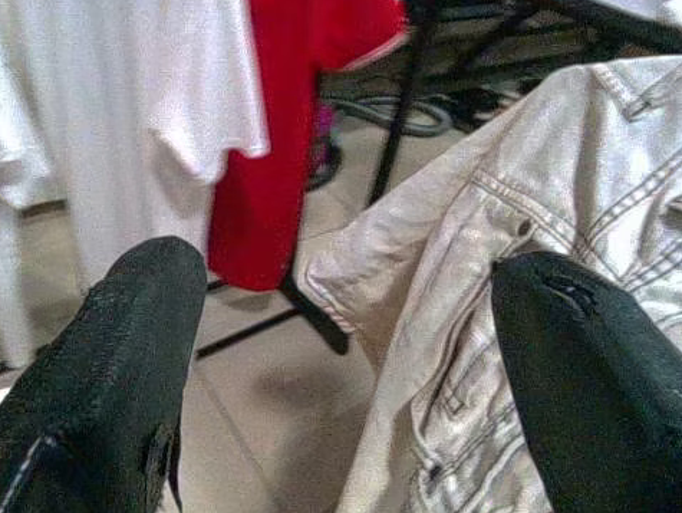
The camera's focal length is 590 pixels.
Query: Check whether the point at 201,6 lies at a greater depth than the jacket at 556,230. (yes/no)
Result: Yes.
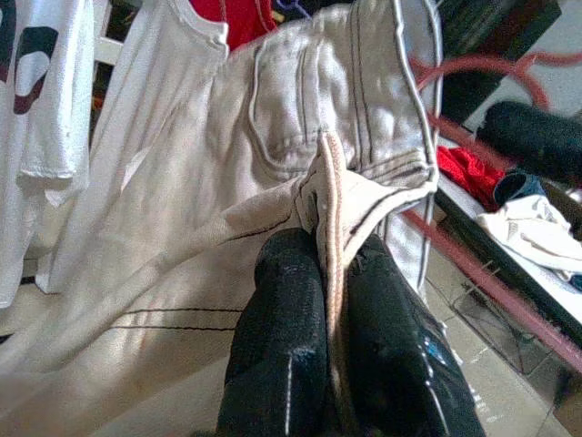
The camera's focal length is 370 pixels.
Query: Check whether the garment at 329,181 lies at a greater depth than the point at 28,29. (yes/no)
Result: No.
